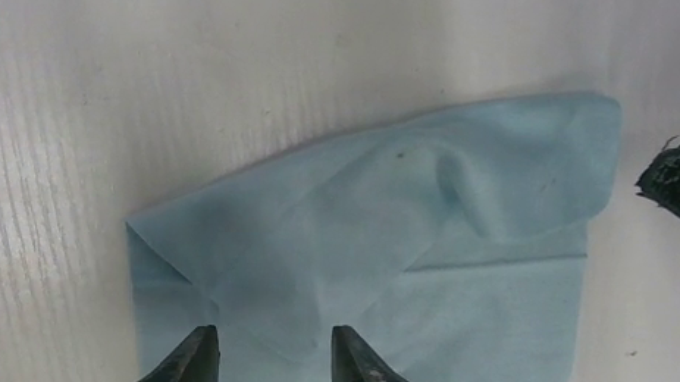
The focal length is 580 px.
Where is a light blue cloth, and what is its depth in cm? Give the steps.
Location: (429, 231)
Edges: (135, 301), (584, 246)
Span in pixels = √((584 − 135)² + (301 − 246)²) = 452 px
Real span ≈ 13.4 cm
Distance = focal length × real span ÷ span in pixels = 580 × 13.4 ÷ 452 = 17.2 cm
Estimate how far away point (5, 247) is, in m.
0.14
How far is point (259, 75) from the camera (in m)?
0.14
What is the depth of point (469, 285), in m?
0.17
